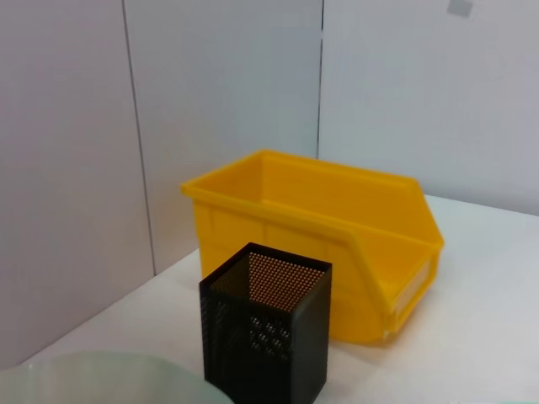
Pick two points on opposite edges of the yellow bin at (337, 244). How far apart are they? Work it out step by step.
Actual size ≈ 23.4 cm
Edges: (195, 224), (436, 271)
Size in the image = √((436 - 195)² + (271 - 224)²) = 246 px
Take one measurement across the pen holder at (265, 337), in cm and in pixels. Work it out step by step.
Actual size ≈ 9.4 cm
Edges: (201, 323), (328, 323)
Size in the image = 328 - 201 = 127 px
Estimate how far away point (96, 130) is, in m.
0.446
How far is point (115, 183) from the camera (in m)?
0.479
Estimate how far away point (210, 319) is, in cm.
35.0
